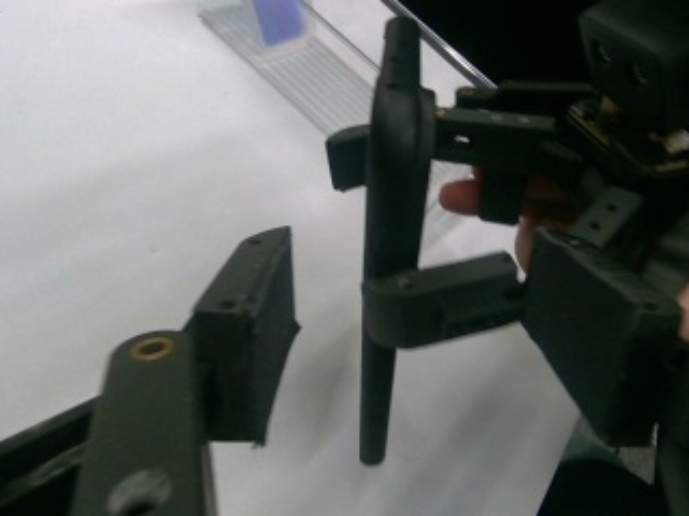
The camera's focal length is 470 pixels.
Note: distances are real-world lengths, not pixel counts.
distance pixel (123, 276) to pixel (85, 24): 20.4 cm
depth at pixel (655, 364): 6.8 cm
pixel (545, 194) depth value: 18.7 cm
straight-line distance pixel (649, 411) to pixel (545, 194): 13.2 cm
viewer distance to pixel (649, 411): 7.0 cm
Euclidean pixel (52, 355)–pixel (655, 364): 22.7 cm
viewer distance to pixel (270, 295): 8.0 cm
